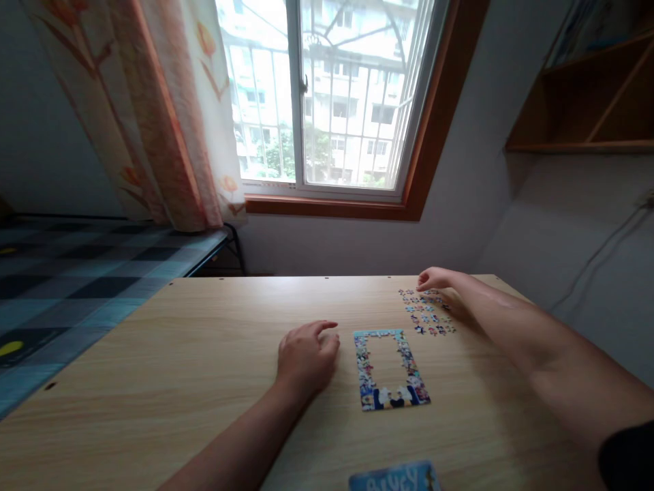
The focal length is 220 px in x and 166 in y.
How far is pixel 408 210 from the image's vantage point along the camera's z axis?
1162 millimetres

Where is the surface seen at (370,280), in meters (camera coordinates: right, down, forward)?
(0.124, 0.131, 0.601)

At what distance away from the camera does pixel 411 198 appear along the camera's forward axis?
1118 millimetres

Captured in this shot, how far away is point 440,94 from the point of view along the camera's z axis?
2.760 feet

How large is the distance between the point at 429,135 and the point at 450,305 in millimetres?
985

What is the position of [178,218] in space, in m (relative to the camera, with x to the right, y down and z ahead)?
(-0.587, -0.148, 1.031)

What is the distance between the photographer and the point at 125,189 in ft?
3.436

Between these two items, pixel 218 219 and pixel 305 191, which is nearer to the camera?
pixel 218 219

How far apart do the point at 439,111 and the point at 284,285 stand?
1123 millimetres

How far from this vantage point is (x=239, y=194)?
3.765 ft

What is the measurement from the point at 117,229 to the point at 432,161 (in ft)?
4.720

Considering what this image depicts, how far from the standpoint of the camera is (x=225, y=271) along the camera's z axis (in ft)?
4.382

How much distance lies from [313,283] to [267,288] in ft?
0.356

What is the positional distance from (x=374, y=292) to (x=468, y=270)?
39.41 inches

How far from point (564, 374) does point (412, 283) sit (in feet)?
1.358

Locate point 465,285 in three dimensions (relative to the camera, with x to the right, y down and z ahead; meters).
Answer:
(0.254, 0.098, 0.358)

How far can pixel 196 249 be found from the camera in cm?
99.7

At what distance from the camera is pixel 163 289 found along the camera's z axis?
22.28 inches

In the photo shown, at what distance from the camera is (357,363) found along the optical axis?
1.175 feet

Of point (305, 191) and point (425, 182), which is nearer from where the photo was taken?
point (425, 182)
